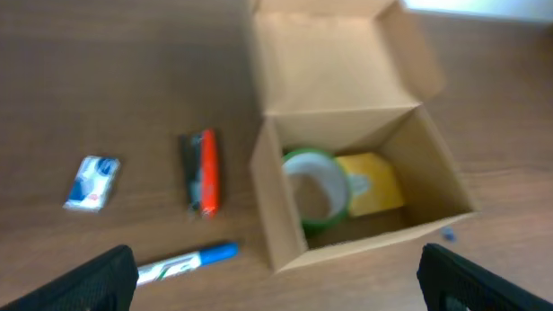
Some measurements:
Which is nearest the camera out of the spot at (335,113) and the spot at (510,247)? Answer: spot at (335,113)
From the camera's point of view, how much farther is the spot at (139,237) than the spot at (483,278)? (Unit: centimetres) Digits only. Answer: 23.0
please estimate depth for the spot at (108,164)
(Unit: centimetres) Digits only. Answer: 31.2
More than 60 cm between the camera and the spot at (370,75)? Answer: no
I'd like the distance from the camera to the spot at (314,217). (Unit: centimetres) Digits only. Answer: 34.8
